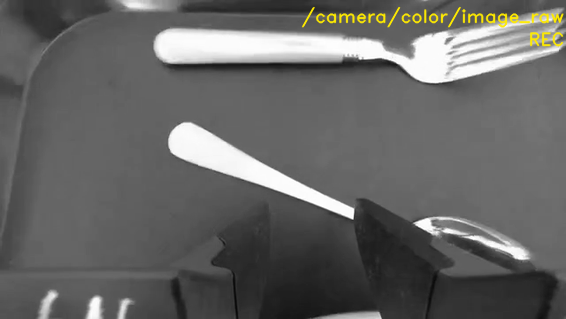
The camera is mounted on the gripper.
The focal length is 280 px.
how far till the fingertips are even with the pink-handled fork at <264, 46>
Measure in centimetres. 5.9 centimetres.
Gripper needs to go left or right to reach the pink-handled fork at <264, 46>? Left.
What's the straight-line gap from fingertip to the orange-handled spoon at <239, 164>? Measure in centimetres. 4.6 centimetres.
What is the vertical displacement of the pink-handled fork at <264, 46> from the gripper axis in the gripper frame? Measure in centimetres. Up by 5.9 centimetres.
